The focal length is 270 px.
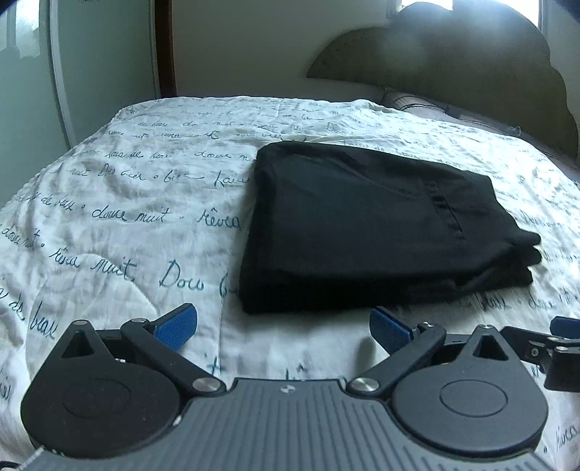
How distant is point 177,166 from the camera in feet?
0.934

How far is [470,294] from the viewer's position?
17.5 cm

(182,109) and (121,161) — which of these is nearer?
(121,161)

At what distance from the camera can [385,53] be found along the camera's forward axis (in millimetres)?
989

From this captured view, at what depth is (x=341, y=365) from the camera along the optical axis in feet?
0.455

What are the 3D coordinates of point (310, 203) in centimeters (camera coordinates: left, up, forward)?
(-1.5, 3.1, 20.4)

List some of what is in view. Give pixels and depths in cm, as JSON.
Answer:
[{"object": "dark headboard", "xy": [471, 73], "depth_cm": 92.8}]

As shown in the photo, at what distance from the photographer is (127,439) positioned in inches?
1.43

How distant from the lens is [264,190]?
0.691 feet

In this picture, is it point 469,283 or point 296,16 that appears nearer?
point 469,283

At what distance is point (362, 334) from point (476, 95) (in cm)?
151.6

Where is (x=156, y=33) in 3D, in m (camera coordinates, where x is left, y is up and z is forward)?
(0.690, 1.094, 0.937)

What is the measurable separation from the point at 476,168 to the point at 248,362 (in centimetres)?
44.5

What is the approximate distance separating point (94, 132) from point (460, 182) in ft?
3.551

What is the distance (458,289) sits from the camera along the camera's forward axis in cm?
16.1

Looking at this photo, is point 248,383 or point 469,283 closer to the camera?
point 248,383

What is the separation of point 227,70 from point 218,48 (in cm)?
13.7

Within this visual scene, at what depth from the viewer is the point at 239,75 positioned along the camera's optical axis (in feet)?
3.789
